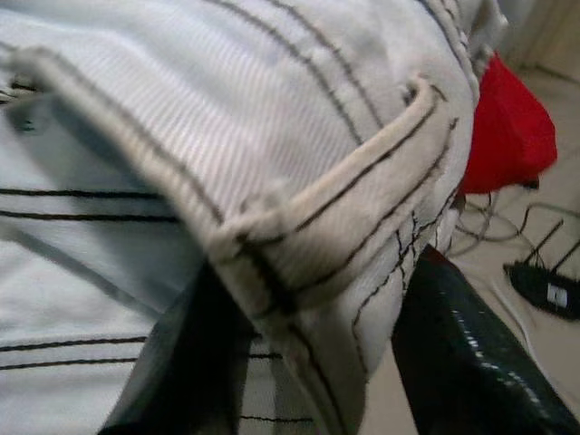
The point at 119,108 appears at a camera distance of 6.2 cm.
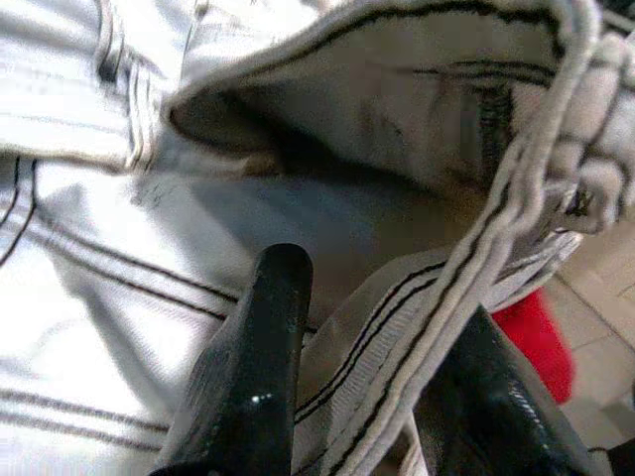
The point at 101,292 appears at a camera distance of 9.9 cm.
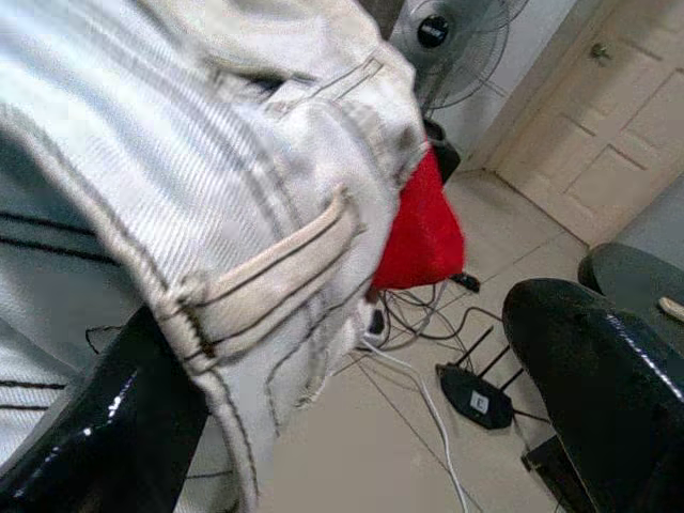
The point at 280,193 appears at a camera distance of 9.6 cm.
